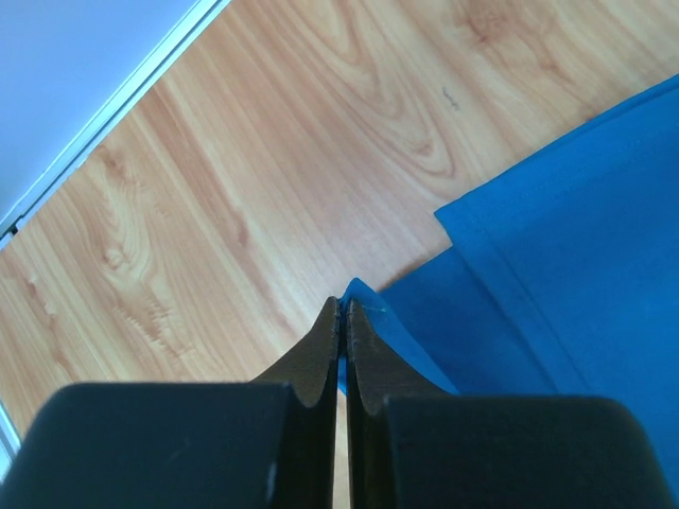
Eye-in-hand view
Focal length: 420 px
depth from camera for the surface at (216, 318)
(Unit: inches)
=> 10.0 inches
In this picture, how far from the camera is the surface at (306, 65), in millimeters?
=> 225 millimeters
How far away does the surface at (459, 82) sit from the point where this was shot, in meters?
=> 0.201 meters
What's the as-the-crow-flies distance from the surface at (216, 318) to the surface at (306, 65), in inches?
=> 6.2 inches
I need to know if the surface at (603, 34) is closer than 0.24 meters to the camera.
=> yes
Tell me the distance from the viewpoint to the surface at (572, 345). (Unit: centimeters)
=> 19.1 centimeters
